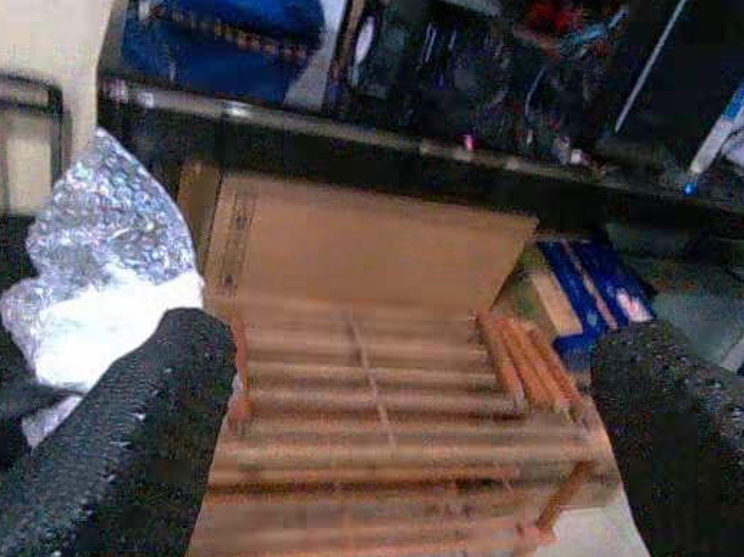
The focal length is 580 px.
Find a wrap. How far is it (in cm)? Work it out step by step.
Position in the image: (104, 277)
Edge pixels: (4, 326), (172, 202)
Span in pixels = sqrt((172 - 4)^2 + (326 - 202)^2) = 209 px
Real span: about 9.5 cm
Depth = focal length * real span / span in pixels = 580 * 9.5 / 209 = 26.4 cm
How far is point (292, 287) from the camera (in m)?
0.774
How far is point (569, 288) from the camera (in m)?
0.943
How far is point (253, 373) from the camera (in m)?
0.615
